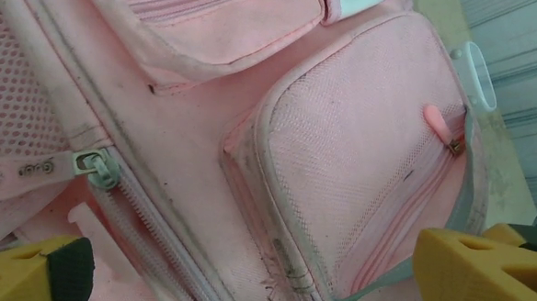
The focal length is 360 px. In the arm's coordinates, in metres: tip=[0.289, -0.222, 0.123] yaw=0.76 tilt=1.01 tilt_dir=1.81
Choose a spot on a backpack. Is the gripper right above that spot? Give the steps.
Backpack: pixel (186, 66)
Spot straight below the gripper: (190, 253)
Error right in the image: about -0.007 m
Error up in the image: about 0.066 m
Image right, in the arm's axes = (cos(yaw), sin(yaw)) = (cos(0.76), sin(0.76)) = (0.725, 0.689)
Image up, in the arm's axes = (-sin(yaw), cos(yaw)) = (-0.689, 0.725)
Move = error right * image right + error up * image up = -0.007 * (0.725, 0.689) + 0.066 * (-0.689, 0.725) = (-0.051, 0.043) m
Goal = tip + move = (0.289, -0.222) + (-0.051, 0.043) = (0.238, -0.179) m
Distance to move = sqrt((-0.051)^2 + 0.043^2) = 0.067 m
Lined up (within 0.02 m)? 0.067 >= 0.02, so no
